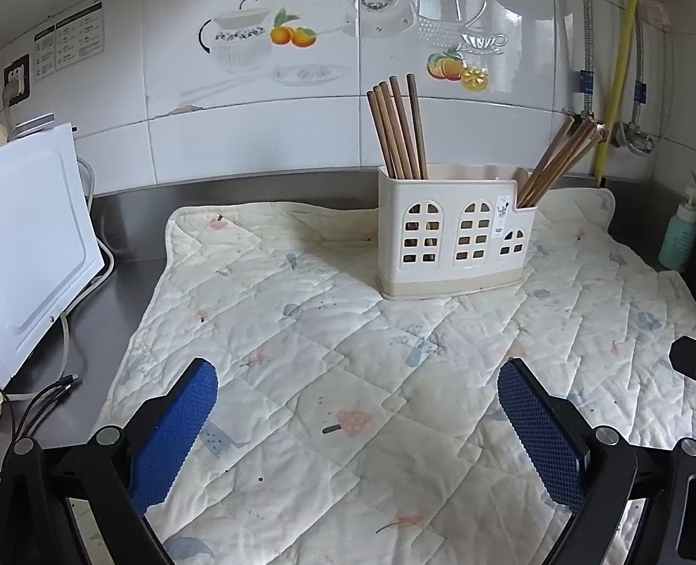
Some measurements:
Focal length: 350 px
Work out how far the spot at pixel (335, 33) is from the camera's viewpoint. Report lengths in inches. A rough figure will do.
~16in
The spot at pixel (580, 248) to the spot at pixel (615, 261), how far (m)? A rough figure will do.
~0.07m
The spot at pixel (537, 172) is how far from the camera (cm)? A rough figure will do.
~32cm
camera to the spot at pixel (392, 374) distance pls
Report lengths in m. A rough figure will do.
~0.30m
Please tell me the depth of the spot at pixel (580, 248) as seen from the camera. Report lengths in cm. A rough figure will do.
~50cm
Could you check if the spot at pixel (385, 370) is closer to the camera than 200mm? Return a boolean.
false
